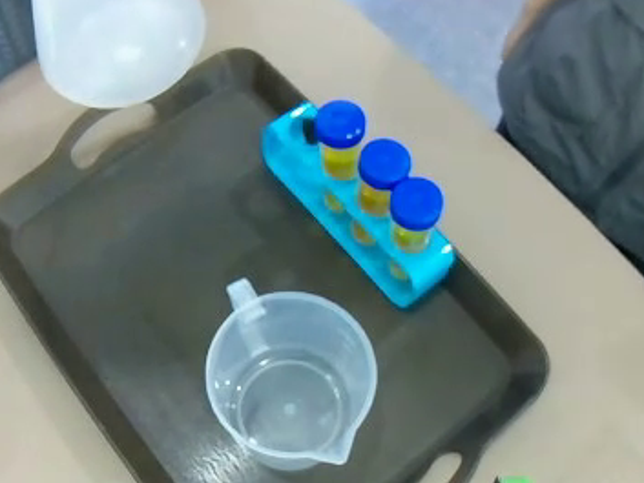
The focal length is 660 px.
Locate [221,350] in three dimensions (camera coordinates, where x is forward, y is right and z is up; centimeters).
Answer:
(37.4, -5.8, -6.2)

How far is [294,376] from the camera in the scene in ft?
1.54

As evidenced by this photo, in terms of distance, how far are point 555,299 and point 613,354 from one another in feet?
0.22

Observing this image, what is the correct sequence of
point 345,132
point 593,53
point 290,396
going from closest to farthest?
1. point 345,132
2. point 290,396
3. point 593,53

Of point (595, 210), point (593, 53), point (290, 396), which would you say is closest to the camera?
point (290, 396)

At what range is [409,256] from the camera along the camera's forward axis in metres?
0.46

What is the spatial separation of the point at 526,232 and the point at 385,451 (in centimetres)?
21.9

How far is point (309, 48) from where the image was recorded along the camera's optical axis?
616 mm

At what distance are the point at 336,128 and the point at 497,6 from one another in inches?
67.17

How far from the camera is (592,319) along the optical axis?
508 millimetres

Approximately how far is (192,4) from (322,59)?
322mm

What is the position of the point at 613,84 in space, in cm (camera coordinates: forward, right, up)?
(54.4, 25.9, 14.4)

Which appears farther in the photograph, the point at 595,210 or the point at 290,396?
the point at 595,210

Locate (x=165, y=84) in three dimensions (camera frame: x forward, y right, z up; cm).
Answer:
(30.3, -7.3, 7.5)

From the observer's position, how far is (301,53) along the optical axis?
2.007 feet

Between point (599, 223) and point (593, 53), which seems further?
point (599, 223)

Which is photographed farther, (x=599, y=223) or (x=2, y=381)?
(x=599, y=223)

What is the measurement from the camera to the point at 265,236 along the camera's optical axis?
20.48 inches

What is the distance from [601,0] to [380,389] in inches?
15.17

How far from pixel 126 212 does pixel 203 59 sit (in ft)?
0.57

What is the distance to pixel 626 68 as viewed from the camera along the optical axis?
20.70 inches

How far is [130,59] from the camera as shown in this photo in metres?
0.28

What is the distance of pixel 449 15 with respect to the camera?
188.0 centimetres
